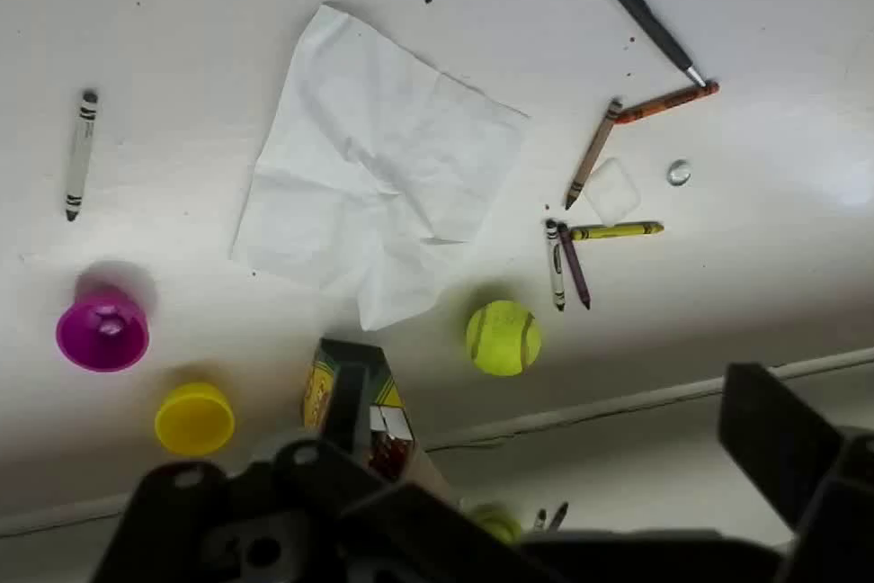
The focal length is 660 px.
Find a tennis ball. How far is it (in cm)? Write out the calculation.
Location: (504, 337)
Opposite edges: (465, 338), (541, 338)
Apparent span = 541 - 465 = 76 px
Actual span ≈ 6.2 cm
Depth = focal length × actual span / apparent span = 660 × 6.2 / 76 = 53.8 cm
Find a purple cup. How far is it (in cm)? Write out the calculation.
Location: (103, 333)
Opposite edges: (73, 362), (134, 301)
Apparent span = √((134 - 73)² + (362 - 301)²) = 86 px
Actual span ≈ 6.0 cm
Depth = focal length × actual span / apparent span = 660 × 6.0 / 86 = 46.0 cm
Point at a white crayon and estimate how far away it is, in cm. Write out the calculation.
Location: (80, 156)
Opposite edges: (70, 221), (91, 90)
Apparent span = √((91 - 70)² + (221 - 90)²) = 133 px
Actual span ≈ 8.9 cm
Depth = focal length × actual span / apparent span = 660 × 8.9 / 133 = 44.2 cm
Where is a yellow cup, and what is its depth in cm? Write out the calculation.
Location: (194, 420)
Opposite edges: (154, 419), (235, 419)
Apparent span = 235 - 154 = 81 px
Actual span ≈ 5.9 cm
Depth = focal length × actual span / apparent span = 660 × 5.9 / 81 = 48.1 cm
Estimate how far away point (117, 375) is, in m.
0.516
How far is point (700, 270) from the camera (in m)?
0.610
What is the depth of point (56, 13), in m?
0.393
